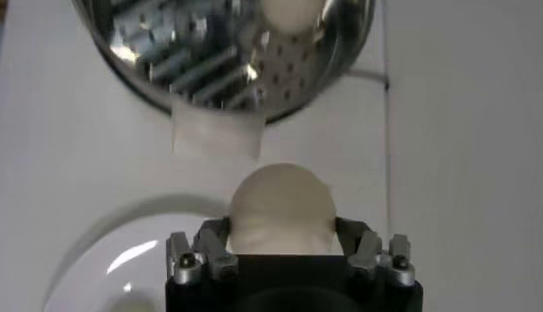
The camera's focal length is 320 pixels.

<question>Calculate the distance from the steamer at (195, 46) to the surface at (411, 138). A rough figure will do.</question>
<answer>distance from the steamer at (195, 46) to the surface at (411, 138) is roughly 360 millimetres</answer>
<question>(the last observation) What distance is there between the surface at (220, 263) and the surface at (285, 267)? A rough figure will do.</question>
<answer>Measured in 3D, the distance from the surface at (220, 263) to the surface at (285, 267) is 32 millimetres.</answer>
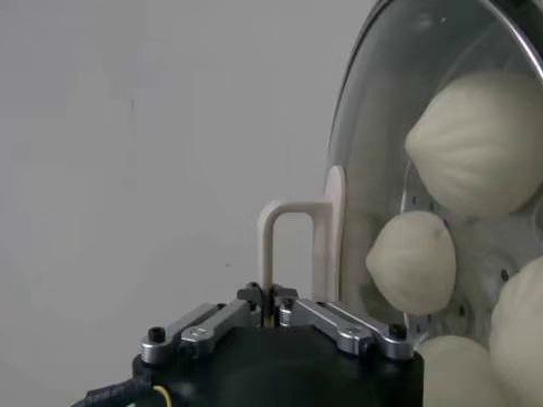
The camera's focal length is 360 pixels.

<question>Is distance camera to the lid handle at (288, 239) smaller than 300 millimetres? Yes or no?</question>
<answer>no</answer>
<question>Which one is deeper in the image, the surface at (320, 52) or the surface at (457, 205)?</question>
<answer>Of the two, the surface at (457, 205) and the surface at (320, 52), the farther is the surface at (320, 52).</answer>
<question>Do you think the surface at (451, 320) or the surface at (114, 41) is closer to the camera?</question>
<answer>Between the surface at (451, 320) and the surface at (114, 41), the one closer to the camera is the surface at (451, 320).</answer>
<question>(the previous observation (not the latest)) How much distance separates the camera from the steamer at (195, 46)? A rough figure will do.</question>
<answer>Seen from the camera, the steamer at (195, 46) lies at a depth of 347 millimetres.</answer>
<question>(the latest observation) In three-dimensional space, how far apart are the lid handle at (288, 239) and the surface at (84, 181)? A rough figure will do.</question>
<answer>In the real scene, the lid handle at (288, 239) and the surface at (84, 181) are separated by 298 millimetres, point to point.</answer>
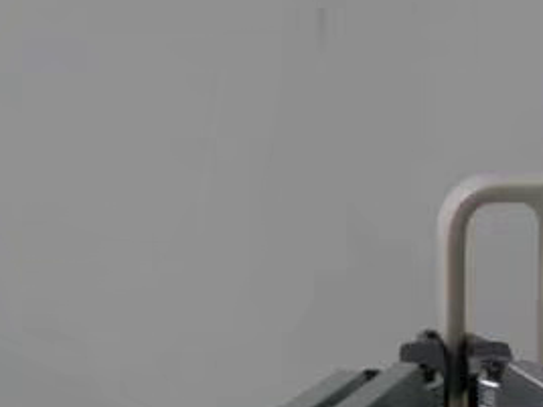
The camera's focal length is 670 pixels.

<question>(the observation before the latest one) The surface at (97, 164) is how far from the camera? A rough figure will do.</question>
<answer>The distance between the lens and the surface at (97, 164) is 491 millimetres.</answer>
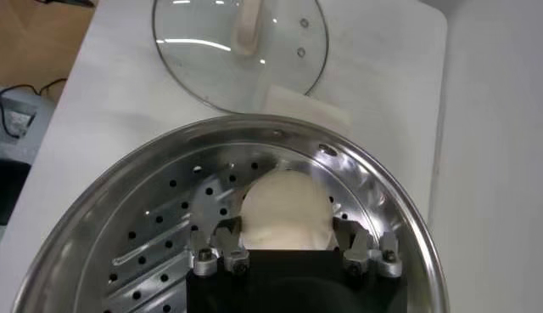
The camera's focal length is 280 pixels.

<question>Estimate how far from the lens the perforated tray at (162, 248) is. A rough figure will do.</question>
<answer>The distance between the lens and the perforated tray at (162, 248) is 241 millimetres.</answer>
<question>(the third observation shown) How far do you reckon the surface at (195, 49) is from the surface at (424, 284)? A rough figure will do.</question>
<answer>The vector from the surface at (195, 49) to the surface at (424, 284) has a length of 265 millimetres.</answer>
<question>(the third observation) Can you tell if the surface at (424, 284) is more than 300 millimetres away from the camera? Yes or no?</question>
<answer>yes</answer>
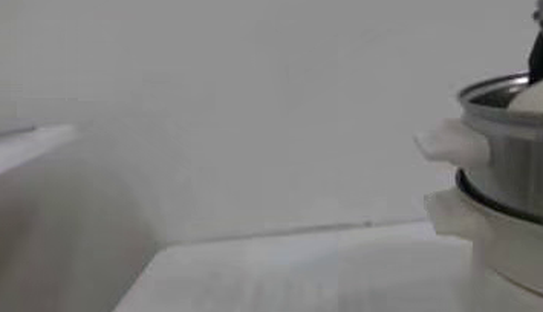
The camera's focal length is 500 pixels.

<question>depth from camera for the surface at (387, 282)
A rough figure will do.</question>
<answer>In this image, the depth of the surface at (387, 282) is roughly 568 millimetres.</answer>
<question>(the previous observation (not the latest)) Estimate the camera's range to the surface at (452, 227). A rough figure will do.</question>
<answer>The camera is separated from the surface at (452, 227) by 433 millimetres.</answer>
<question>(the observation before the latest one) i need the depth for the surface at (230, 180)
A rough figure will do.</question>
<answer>Seen from the camera, the surface at (230, 180) lies at a depth of 266 millimetres.</answer>
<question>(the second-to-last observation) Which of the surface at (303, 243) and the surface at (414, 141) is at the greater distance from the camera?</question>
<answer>Measured from the camera, the farther of the surface at (303, 243) and the surface at (414, 141) is the surface at (414, 141).</answer>
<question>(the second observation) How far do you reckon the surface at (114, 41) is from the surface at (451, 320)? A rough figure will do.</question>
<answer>A straight line from the surface at (114, 41) to the surface at (451, 320) would be 500 millimetres long.</answer>
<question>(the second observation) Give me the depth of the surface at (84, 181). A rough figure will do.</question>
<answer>Along the camera's viewing axis, the surface at (84, 181) is 492 millimetres out.</answer>
